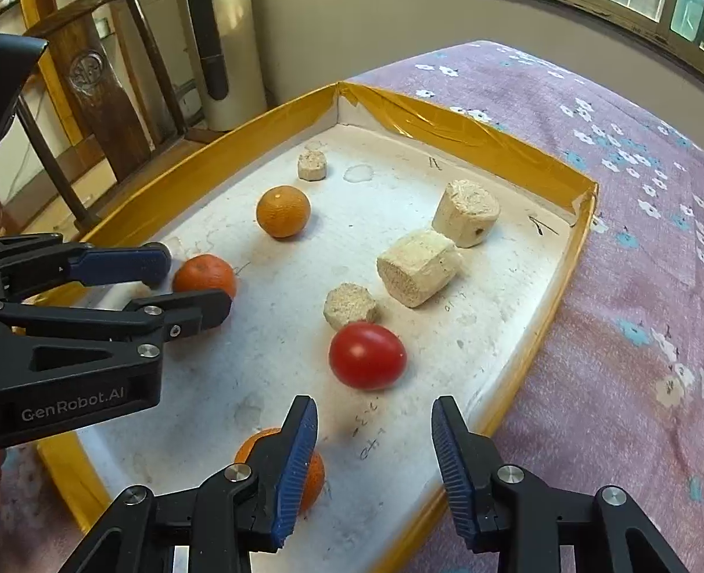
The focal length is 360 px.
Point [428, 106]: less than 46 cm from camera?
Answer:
Yep
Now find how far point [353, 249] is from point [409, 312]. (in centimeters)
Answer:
5.3 cm
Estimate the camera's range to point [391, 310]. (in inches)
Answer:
7.2 in
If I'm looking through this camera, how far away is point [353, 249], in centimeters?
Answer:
21.0 cm
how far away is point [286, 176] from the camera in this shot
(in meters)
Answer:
0.258 m
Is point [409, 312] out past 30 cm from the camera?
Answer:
Nope
